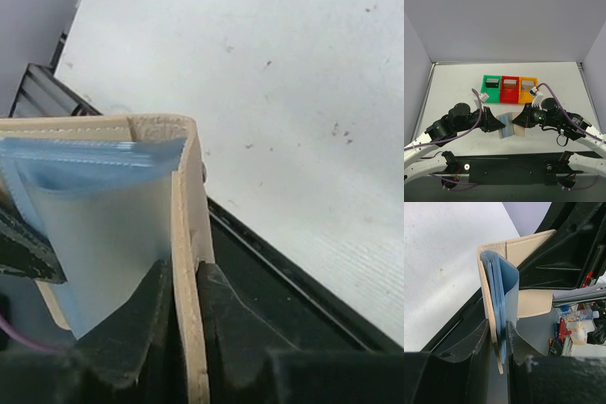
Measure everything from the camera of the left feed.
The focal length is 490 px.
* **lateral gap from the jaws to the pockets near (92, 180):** 0.027 m left
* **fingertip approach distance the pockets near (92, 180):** 0.018 m
